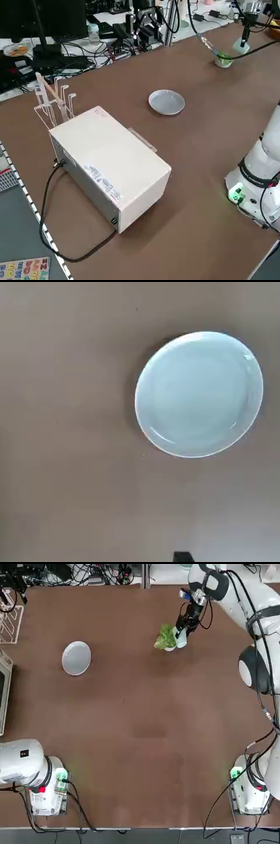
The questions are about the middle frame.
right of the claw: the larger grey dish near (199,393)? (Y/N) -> Y
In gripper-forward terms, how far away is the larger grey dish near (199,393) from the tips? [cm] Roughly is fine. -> 34 centimeters
